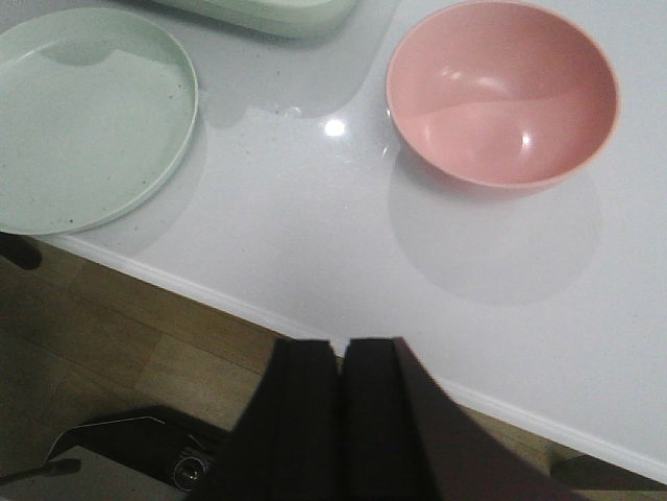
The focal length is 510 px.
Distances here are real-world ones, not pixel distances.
[request] How far is the spot at x=501, y=89 from the spot at x=249, y=73? Round it.
[reply] 0.18 meters
[request] How far is the spot at x=343, y=134 from the spot at x=278, y=30? Round it.
[reply] 0.08 meters
[request] How far is the spot at x=424, y=413 from the spot at x=542, y=126? Round it.
[reply] 0.29 meters
[request] From where this photo was taken, how far away is the spot at x=249, y=73? Round it.
[reply] 0.39 meters
[request] Looking at this photo, what's the depth of the spot at x=542, y=126? Round it.
[reply] 0.33 meters
[request] Is the spot at x=424, y=413 in front of the spot at x=501, y=89, as seen from the camera?
[reply] Yep
[request] Tell me how much more distant the spot at x=72, y=480 is than the spot at x=343, y=134. Round it.
[reply] 0.38 meters
[request] Given 0.8 meters, is the spot at x=278, y=30 nearer the camera than that?
[reply] Yep
